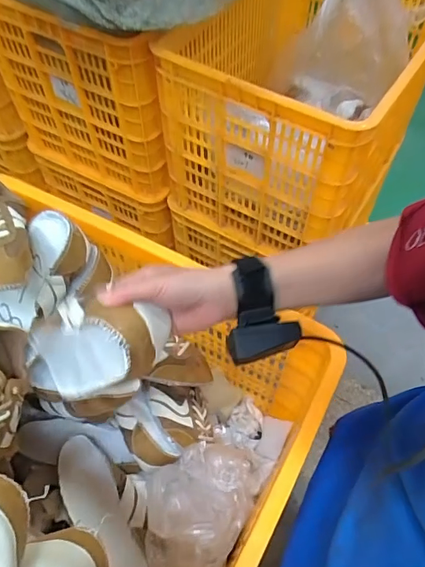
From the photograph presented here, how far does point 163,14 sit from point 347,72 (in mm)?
503

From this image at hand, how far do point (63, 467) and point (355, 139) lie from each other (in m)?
0.682

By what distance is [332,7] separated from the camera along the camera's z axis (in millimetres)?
1030

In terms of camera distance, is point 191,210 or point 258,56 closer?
point 191,210

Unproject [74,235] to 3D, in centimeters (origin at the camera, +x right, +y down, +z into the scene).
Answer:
(-18.1, -6.2, 59.8)

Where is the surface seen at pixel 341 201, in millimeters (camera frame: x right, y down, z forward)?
(244, -154, 827)

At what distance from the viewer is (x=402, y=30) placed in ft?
3.528

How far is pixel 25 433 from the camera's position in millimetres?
726

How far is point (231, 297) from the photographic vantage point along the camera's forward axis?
0.404 m

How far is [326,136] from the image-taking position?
703 millimetres

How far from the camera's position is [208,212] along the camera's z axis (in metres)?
1.039

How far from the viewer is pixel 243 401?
821 millimetres

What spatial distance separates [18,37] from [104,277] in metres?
0.594

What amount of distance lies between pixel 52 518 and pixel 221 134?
704 mm

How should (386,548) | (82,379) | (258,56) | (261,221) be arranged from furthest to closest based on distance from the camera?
(258,56)
(261,221)
(82,379)
(386,548)

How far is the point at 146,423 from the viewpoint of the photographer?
688mm

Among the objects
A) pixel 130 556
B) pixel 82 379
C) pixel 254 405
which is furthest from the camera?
pixel 254 405

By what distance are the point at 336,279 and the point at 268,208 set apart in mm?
538

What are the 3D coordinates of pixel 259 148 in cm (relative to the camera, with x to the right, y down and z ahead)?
(8.8, -24.3, 81.4)

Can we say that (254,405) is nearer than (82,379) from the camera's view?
No

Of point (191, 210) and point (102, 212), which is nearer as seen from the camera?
point (191, 210)

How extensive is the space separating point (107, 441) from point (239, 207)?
1.804ft

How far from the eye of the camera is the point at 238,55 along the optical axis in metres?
1.125
